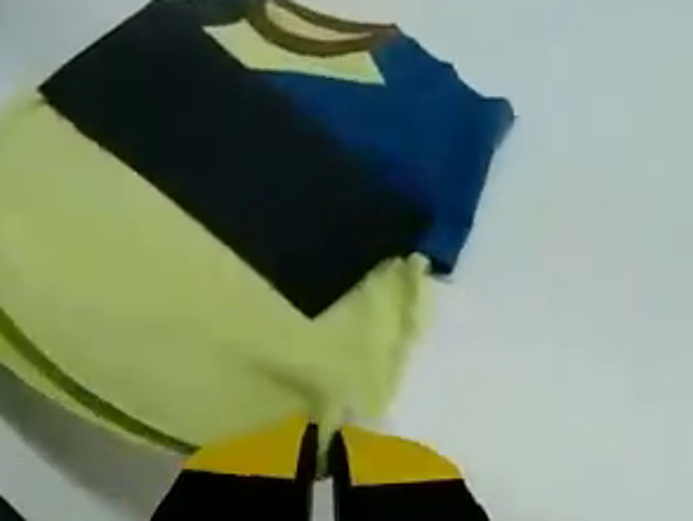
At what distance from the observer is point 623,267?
0.935ft

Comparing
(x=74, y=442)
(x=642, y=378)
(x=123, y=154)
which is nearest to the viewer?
(x=74, y=442)

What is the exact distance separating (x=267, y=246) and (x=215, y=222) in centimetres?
3.6

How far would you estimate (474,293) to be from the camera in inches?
10.80

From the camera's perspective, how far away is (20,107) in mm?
332

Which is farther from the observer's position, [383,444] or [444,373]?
[444,373]

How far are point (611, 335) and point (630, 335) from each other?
1.4cm

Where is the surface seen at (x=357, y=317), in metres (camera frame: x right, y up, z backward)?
(0.006, -0.030, -0.264)

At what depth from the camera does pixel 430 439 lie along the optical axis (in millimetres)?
234

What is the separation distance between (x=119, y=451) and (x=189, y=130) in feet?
0.696

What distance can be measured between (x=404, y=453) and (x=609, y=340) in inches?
8.46

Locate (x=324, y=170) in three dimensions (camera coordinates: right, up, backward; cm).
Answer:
(-1.4, 5.6, -30.6)

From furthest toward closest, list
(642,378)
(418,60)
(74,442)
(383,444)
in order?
(418,60)
(642,378)
(74,442)
(383,444)

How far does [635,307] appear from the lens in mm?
271

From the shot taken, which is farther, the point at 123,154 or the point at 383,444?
the point at 123,154

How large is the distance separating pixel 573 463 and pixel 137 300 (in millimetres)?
244

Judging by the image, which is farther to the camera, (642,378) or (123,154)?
(123,154)

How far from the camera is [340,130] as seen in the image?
325mm

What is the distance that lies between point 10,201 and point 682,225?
0.471m

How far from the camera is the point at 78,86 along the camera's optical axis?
0.338 m

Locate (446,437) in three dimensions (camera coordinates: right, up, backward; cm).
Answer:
(5.0, -8.9, -23.5)

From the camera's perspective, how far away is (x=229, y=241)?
0.924 ft

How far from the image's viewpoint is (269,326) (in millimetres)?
258
